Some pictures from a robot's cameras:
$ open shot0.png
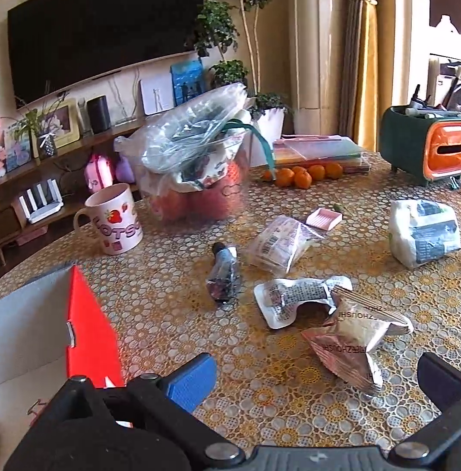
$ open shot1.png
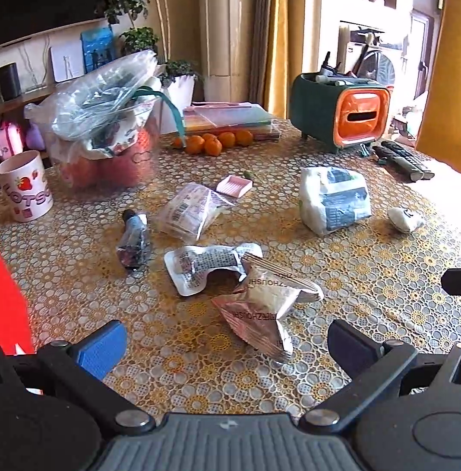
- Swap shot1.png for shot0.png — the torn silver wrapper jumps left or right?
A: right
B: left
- A: right
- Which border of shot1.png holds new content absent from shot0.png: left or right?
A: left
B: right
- B: right
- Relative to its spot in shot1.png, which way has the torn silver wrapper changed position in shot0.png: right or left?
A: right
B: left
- A: right
